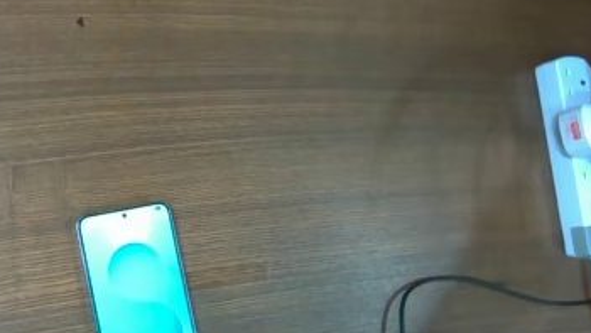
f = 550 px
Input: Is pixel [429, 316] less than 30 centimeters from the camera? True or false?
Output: false
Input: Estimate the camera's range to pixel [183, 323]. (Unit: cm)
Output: 39.0 centimeters
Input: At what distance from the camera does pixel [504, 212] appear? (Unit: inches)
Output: 22.6 inches
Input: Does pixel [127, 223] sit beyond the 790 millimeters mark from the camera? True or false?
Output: false
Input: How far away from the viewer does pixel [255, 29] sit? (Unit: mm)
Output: 476 millimeters
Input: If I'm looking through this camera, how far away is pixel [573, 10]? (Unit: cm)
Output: 68.1 centimeters
